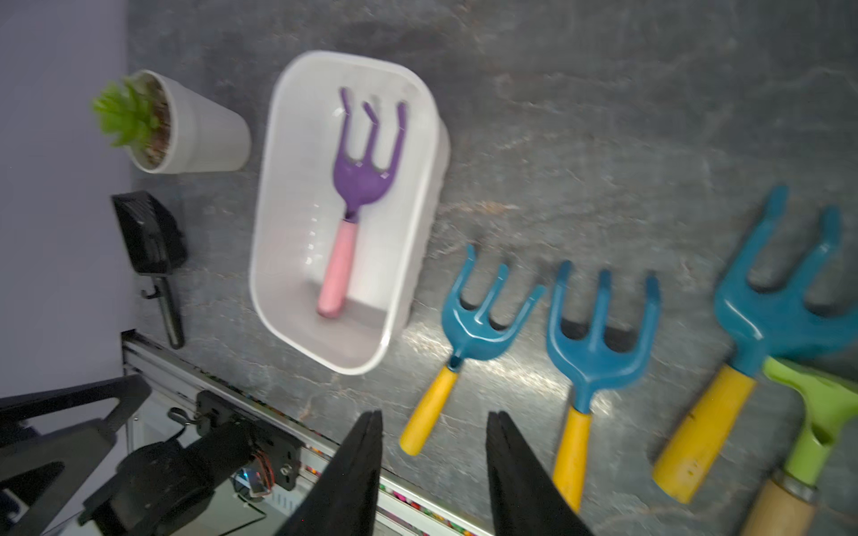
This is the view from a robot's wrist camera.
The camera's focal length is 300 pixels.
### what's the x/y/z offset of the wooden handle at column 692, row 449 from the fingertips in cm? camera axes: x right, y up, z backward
(19.1, -7.8, -12.5)

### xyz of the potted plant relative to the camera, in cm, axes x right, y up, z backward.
(-23.4, 11.2, -28.1)

